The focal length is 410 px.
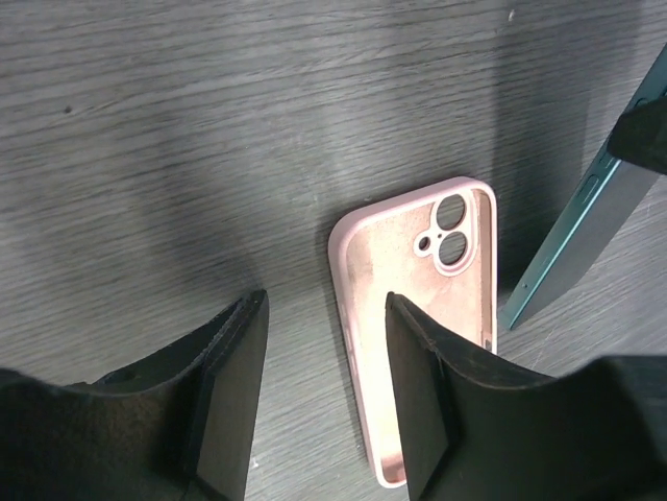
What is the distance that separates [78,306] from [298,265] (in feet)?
0.242

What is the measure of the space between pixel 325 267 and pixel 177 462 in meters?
0.103

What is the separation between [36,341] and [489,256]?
0.180 meters

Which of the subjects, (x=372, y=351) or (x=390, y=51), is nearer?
(x=390, y=51)

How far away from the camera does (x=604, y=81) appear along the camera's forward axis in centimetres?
19.1

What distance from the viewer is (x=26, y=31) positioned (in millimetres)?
101

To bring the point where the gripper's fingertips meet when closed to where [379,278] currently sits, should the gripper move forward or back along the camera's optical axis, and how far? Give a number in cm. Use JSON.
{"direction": "forward", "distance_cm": 2.2}

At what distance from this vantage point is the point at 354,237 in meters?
0.158

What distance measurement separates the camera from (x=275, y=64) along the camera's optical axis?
0.128 m

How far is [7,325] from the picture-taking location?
0.121 metres

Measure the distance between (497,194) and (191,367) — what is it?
15.6cm

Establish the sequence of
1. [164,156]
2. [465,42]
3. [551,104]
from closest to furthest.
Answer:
1. [164,156]
2. [465,42]
3. [551,104]

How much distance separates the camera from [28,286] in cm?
12.0

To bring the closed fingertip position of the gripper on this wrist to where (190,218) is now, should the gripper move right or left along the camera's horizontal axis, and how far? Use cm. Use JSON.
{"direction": "left", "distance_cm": 4.4}

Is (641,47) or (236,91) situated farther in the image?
(641,47)

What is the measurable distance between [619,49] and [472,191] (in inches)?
3.96

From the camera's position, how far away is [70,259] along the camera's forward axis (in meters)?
0.122

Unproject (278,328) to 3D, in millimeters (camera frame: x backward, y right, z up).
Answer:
(-161, -22, -30)

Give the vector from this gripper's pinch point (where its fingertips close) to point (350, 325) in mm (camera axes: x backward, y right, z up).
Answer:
(-20, 10, -12)

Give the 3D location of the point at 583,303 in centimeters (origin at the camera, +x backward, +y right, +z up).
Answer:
(-24.6, 15.1, -3.1)

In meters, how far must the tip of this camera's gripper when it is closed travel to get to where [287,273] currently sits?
0.019

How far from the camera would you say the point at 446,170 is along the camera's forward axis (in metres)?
0.170

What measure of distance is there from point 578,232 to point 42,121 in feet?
0.583

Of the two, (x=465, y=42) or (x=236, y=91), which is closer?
(x=236, y=91)

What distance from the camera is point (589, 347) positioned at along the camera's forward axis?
0.267 meters

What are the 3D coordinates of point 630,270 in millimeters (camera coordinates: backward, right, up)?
(-257, 188, -11)

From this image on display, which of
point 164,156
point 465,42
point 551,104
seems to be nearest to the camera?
point 164,156
